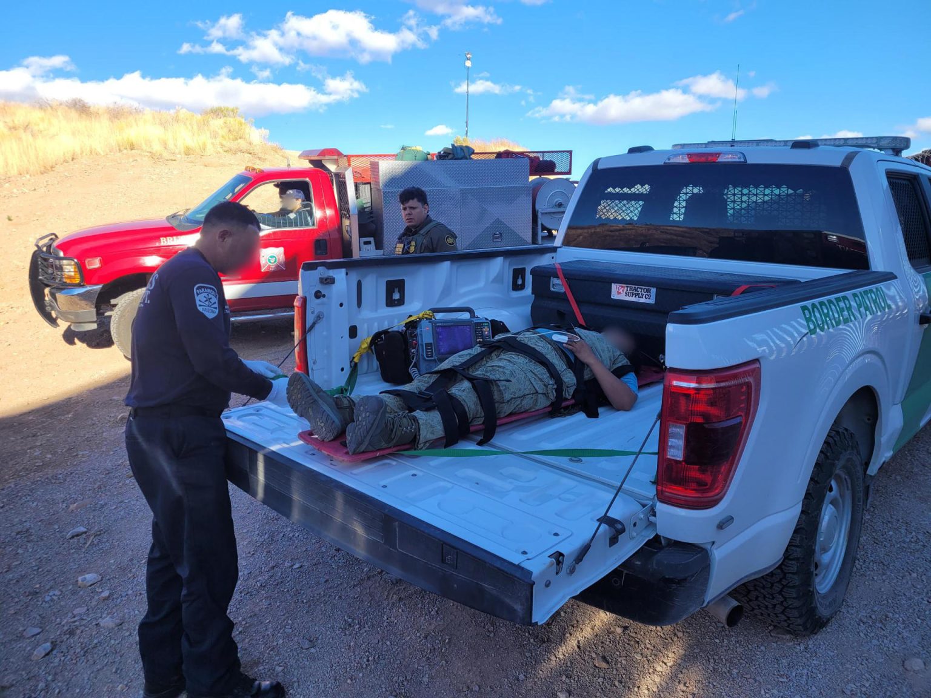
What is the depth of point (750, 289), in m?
3.352
